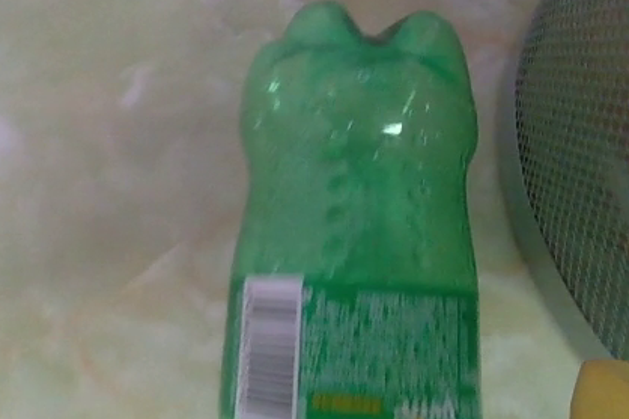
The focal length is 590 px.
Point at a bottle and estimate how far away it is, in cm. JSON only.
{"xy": [351, 377], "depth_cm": 11.4}
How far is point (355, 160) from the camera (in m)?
0.13
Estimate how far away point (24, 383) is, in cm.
16.8
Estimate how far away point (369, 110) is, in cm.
13.2
